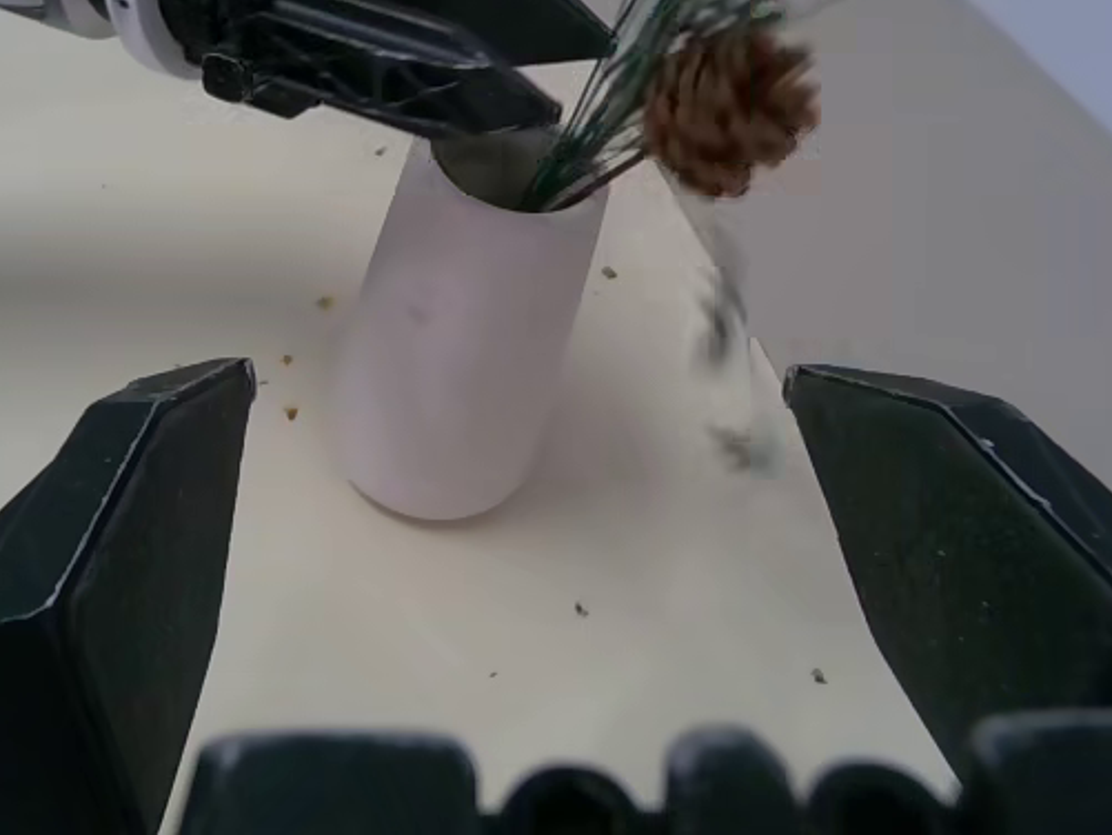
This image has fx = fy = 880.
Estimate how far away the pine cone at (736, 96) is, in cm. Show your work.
Real size: about 3.9 cm
Edges: (671, 167), (785, 45)
Size in the image = sqrt((785 - 671)^2 + (167 - 45)^2) = 167 px
Distance = focal length * real size / size in the image = 880 * 3.9 / 167 = 20.6 cm
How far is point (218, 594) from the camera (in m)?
0.090
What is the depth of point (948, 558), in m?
0.074
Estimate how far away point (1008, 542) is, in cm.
6.7
